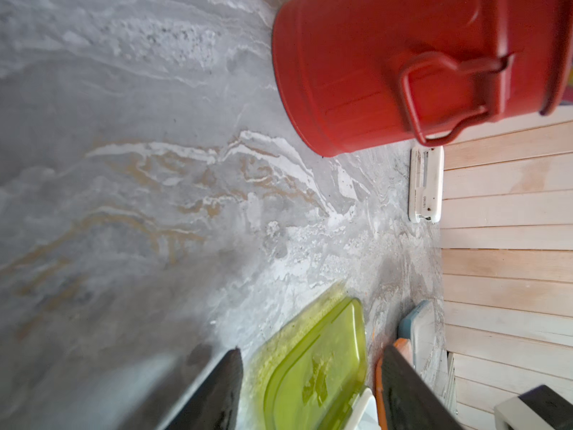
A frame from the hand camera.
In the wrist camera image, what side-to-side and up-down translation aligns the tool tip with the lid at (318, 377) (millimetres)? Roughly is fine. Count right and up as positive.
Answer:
5, -66
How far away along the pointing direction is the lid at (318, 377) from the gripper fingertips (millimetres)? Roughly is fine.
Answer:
33
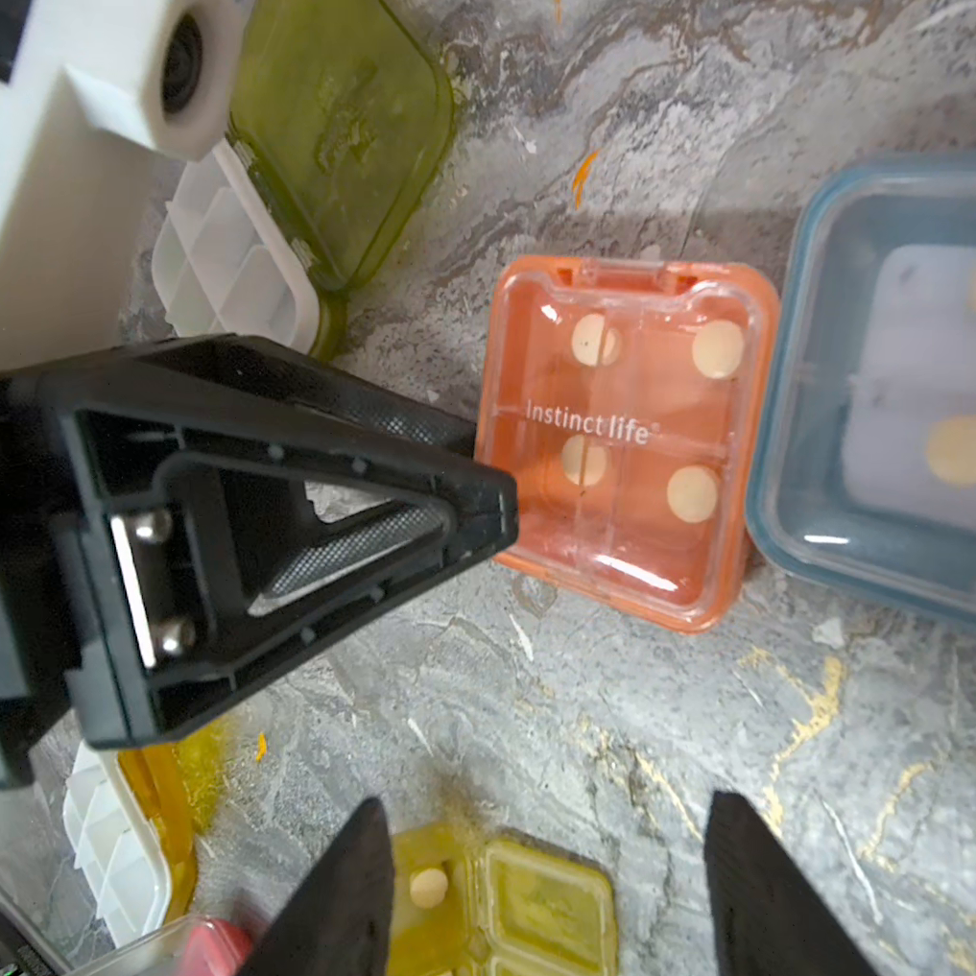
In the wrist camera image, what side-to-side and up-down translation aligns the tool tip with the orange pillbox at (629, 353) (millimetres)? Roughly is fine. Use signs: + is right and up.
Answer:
14, 46
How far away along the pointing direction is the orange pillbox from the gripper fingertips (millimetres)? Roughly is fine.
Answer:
72
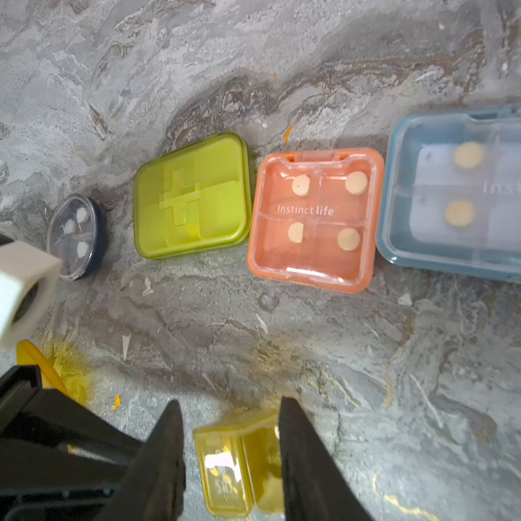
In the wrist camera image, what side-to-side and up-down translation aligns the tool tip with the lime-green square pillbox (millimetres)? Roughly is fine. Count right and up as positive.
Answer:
-30, 21
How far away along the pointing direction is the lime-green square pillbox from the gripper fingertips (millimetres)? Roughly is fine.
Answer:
135
